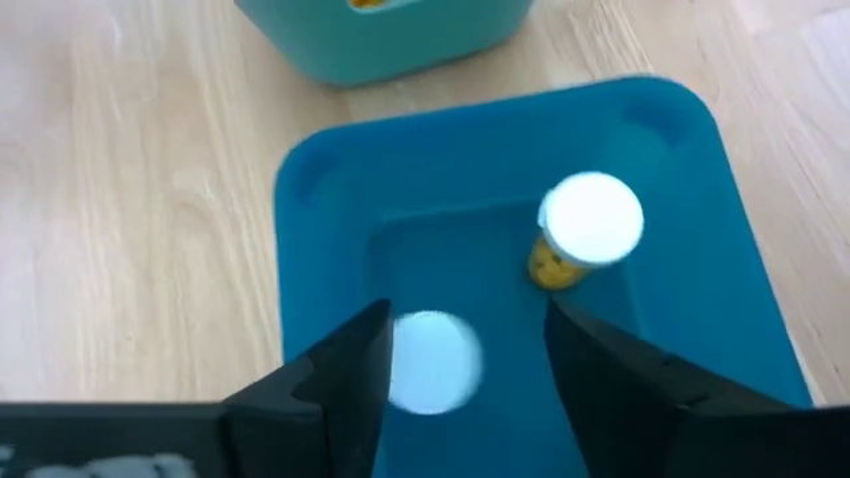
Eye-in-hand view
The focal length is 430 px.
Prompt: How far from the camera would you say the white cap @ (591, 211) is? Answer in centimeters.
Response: 11.7 centimeters.

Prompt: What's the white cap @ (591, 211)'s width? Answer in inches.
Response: 1.1 inches.

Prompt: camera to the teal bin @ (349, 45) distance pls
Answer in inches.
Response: 6.7 inches.

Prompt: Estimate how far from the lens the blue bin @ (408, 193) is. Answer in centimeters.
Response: 16.7 centimeters.

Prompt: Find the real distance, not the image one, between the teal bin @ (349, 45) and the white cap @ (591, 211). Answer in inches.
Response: 4.6 inches.

